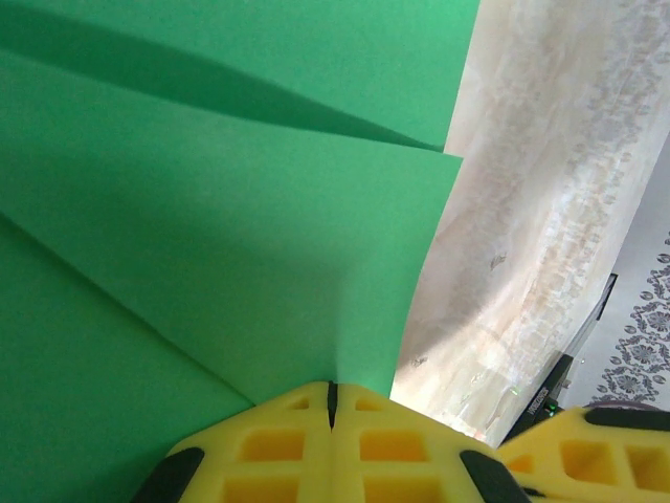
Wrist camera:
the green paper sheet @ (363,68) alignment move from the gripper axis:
0.5 cm to the right, then 7.0 cm up
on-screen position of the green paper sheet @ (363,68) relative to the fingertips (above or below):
above
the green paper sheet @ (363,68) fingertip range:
7.0 cm
